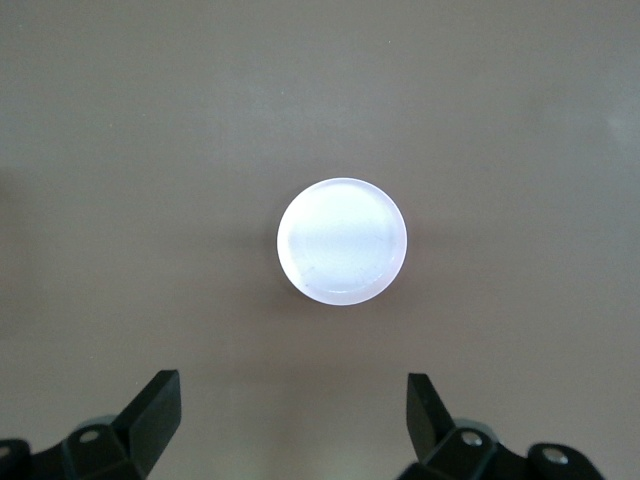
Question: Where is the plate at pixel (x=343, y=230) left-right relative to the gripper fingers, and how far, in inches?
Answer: 1.8 inches right

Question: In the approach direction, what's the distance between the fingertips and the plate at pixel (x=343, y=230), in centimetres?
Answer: 40.7 centimetres

